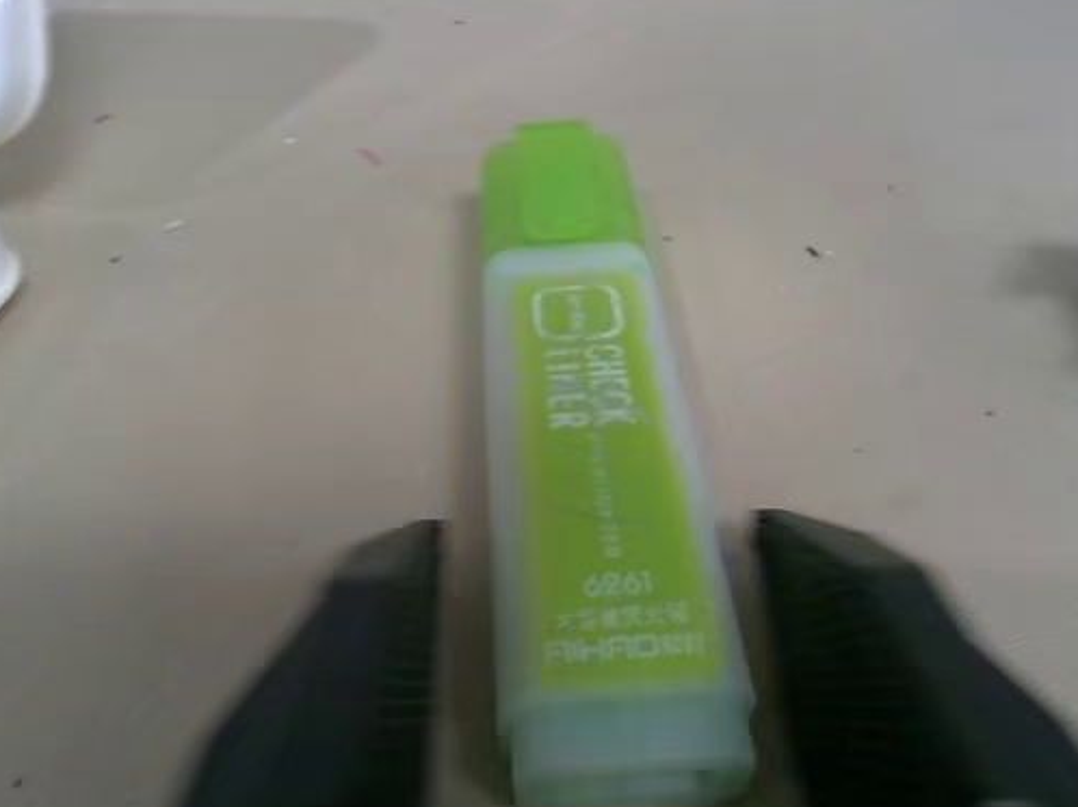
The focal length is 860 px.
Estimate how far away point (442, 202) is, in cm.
17.0
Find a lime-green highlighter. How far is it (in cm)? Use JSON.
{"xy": [624, 693], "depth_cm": 8.2}
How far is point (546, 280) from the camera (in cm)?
12.5
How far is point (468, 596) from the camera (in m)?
0.11
